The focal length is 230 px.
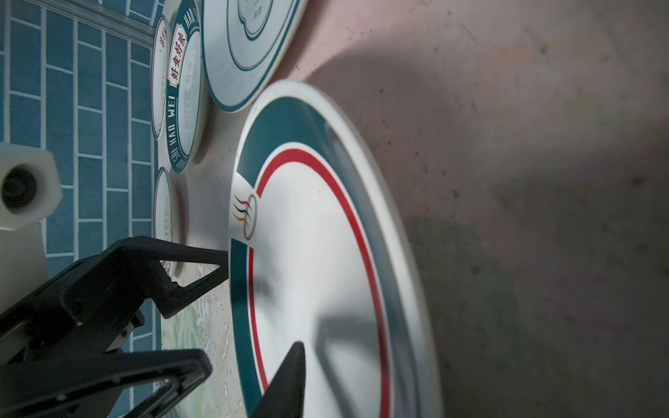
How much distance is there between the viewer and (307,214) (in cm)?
10.7

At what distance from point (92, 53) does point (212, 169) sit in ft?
1.765

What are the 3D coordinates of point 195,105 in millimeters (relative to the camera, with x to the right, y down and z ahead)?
(-180, -131, 298)

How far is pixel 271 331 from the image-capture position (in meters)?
0.144

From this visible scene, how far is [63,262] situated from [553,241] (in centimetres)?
73.3

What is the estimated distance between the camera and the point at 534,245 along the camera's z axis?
0.063 metres

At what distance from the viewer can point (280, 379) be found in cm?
7.3

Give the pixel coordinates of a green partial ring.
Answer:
[293,122]

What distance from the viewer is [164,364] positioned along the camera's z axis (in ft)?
0.312

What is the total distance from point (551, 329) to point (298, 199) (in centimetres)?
9.6

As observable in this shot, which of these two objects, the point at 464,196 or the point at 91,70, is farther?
the point at 91,70

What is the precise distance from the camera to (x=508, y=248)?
6.7 cm

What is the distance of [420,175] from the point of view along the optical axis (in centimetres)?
8.4

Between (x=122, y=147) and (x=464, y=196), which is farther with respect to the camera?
(x=122, y=147)

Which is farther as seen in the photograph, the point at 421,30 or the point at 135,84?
the point at 135,84

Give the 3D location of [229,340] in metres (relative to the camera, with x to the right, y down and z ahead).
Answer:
(-0.104, 0.112, 0.225)

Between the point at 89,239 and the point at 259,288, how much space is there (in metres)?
0.580

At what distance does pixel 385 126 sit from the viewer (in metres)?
0.092
